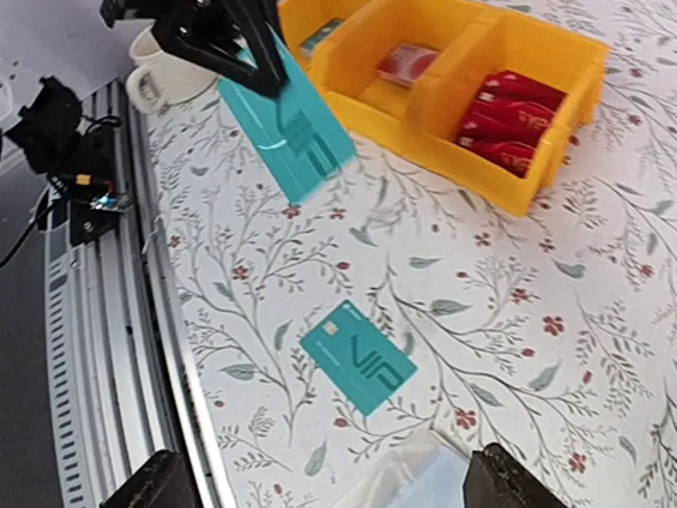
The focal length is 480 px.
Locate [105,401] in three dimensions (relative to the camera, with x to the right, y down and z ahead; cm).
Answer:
(-21.7, 14.1, 40.1)

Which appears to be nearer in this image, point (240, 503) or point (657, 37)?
point (240, 503)

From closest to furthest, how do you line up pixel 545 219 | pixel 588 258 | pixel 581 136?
pixel 588 258, pixel 545 219, pixel 581 136

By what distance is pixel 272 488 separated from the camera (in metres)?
0.331

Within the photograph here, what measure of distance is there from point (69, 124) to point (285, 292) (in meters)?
0.318

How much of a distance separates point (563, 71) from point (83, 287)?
0.542 meters

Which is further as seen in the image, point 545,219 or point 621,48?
point 621,48

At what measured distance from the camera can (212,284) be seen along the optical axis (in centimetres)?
43.5

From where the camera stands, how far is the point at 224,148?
52.2 cm

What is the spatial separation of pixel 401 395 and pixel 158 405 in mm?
209

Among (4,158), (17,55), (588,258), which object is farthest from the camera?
(4,158)

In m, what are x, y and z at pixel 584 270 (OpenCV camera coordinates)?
(0.196, 0.015, 0.349)

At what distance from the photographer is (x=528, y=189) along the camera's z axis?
1.137 ft

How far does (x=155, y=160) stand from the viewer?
0.547 m

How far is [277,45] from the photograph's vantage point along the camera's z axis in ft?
0.740

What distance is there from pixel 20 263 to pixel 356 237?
44.0 cm

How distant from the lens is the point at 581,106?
358mm

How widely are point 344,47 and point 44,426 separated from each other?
0.491 meters

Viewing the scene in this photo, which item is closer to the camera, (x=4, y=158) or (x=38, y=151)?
(x=38, y=151)

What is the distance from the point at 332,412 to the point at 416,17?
41.4cm

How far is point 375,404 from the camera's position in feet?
1.133

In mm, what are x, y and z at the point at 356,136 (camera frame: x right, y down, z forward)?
(18, -119, 479)

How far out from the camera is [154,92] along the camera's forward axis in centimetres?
57.1
